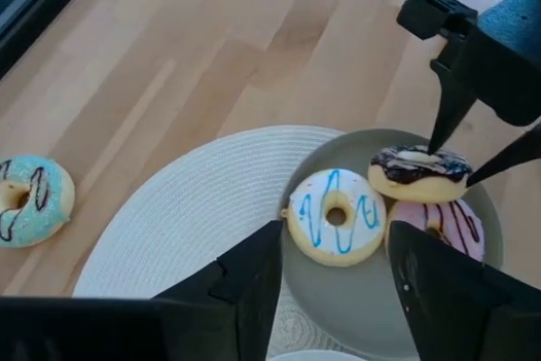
> From the wrist camera, does the pink-iced donut seen at column 449, row 217 show up left or right of the gripper? Reply in plain English.
From what I can see, right.
> Determine the axial distance between the fingertips and the pink-iced donut seen at column 449, row 217. Reply in plain English.
160 millimeters from the fingertips.
> Along the approach direction, how far is the tiny dark-iced donut seen at column 412, row 176 past the fingertips? Reply in plain English.
149 millimeters more.
> Left or right of the gripper: the tiny dark-iced donut seen at column 412, row 176? Reply in plain English.
For the tiny dark-iced donut seen at column 412, row 176, it's right.
